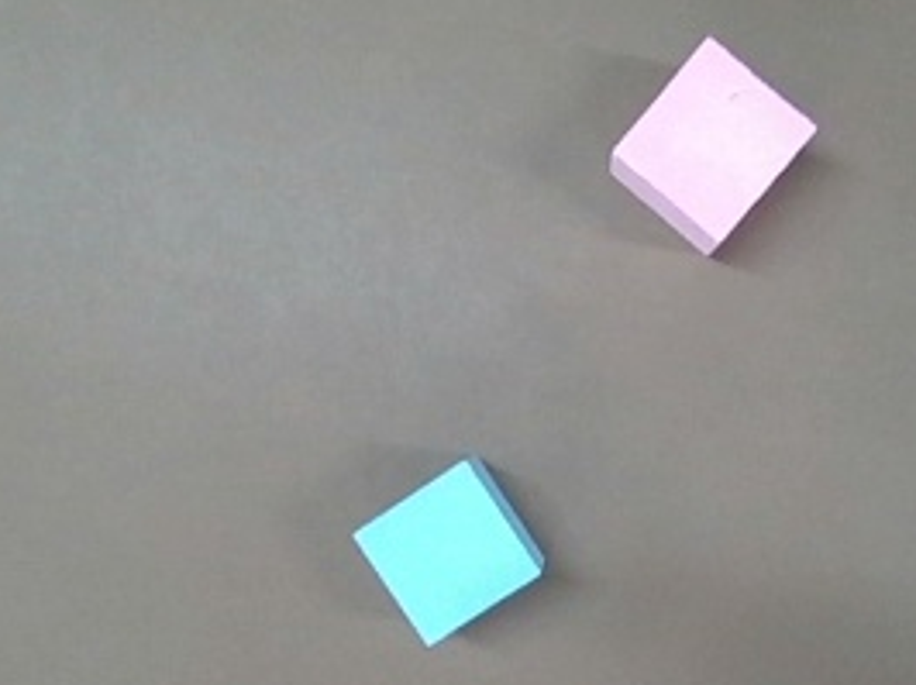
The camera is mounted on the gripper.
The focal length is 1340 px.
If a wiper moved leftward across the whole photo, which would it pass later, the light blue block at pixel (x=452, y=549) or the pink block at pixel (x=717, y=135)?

the light blue block

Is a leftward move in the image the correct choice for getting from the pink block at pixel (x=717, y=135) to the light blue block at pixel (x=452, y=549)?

yes

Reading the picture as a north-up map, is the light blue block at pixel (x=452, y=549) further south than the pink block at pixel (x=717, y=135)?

yes

